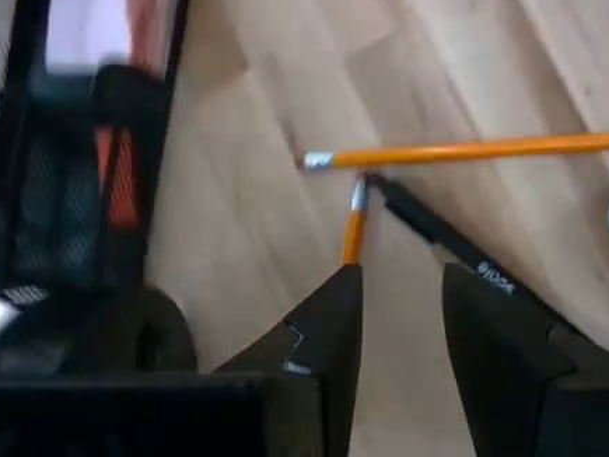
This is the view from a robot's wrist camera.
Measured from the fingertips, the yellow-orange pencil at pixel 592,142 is 13.8 centimetres away.
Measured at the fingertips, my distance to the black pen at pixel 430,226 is 10.5 centimetres.
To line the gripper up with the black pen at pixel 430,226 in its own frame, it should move 1.8 centimetres to the right and 2.5 centimetres down.
